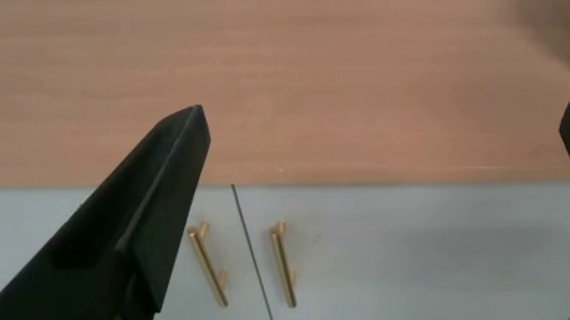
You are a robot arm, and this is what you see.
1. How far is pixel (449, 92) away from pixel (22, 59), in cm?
49
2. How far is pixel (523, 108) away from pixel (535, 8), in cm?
22
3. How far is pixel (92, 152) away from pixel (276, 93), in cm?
18
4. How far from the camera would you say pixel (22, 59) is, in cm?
59
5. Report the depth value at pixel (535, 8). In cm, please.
57
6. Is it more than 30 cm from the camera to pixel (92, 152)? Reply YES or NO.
YES.
